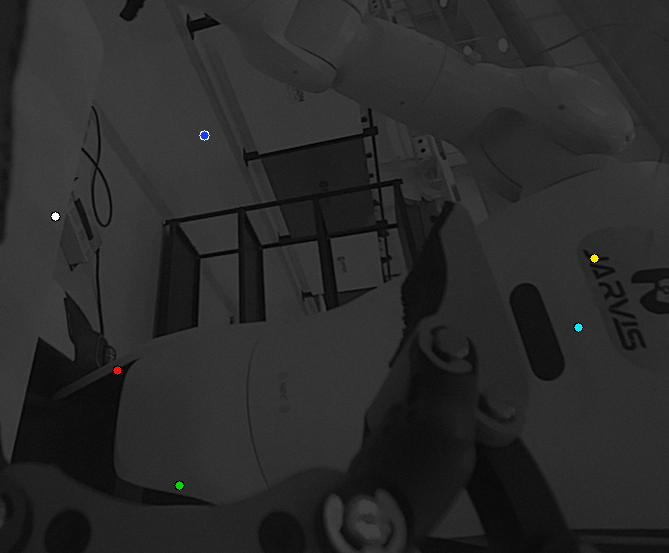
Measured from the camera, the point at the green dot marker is 54.2 cm away.
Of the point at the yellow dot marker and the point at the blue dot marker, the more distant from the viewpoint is the point at the blue dot marker.
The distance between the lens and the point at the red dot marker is 71.0 cm.
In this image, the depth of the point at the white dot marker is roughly 46.9 cm.
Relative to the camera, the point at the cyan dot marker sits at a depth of 39.3 cm.
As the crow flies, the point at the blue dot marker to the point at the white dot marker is 285.0 cm.
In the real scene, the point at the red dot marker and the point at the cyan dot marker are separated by 57.2 cm, point to point.
